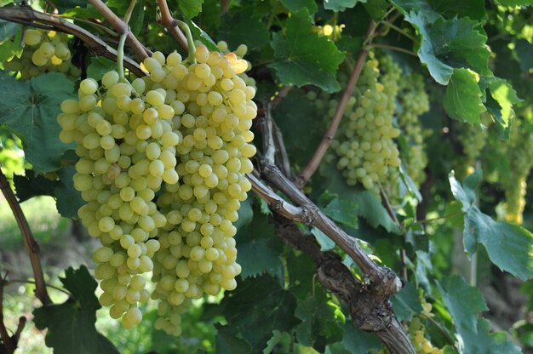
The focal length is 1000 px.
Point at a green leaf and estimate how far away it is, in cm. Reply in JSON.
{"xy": [306, 55], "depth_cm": 99.9}
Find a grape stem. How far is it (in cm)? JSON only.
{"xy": [336, 116], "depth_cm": 108.5}
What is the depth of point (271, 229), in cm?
101.0
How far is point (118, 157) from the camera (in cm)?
75.8
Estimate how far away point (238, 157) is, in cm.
81.4
